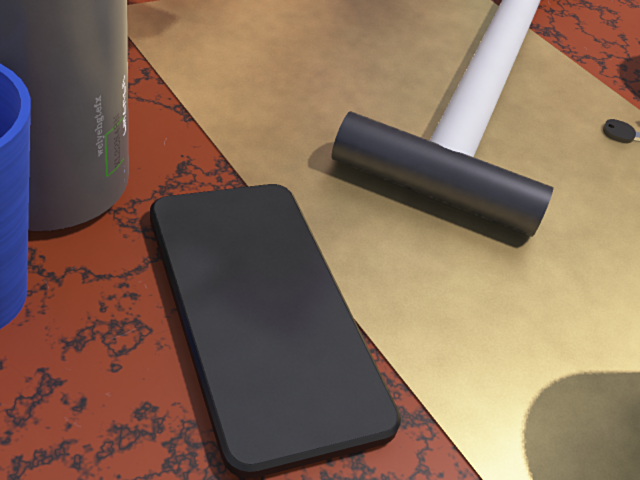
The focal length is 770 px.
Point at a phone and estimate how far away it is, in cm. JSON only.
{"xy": [269, 331], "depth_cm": 30.9}
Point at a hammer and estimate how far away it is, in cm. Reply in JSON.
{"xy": [457, 138], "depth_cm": 39.7}
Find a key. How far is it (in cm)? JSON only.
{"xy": [620, 131], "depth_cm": 47.0}
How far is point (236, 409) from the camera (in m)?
0.282
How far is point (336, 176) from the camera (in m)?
0.399
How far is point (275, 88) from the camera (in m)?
0.446
